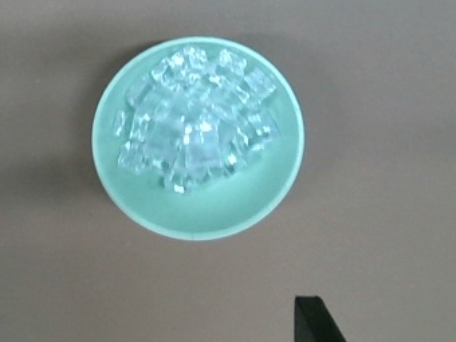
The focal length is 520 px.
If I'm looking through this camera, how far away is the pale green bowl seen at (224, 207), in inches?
14.2 in
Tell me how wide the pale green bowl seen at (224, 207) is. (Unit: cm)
13.5 cm
